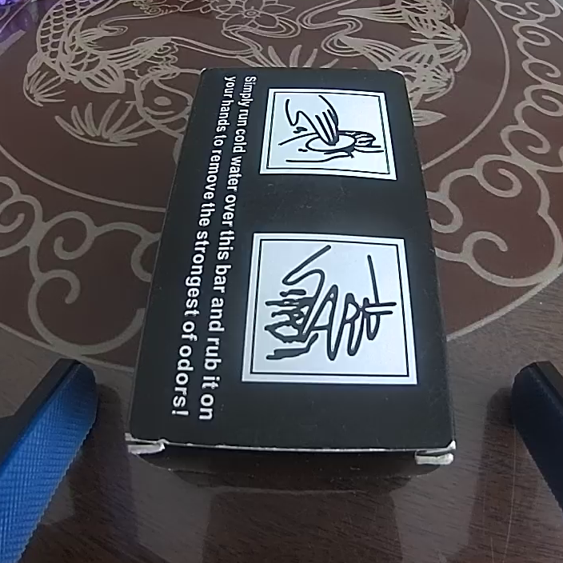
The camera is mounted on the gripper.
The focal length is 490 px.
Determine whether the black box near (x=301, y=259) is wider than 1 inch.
yep
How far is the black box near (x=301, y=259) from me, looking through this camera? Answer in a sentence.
The distance between the lens and the black box near (x=301, y=259) is 3.7 inches.
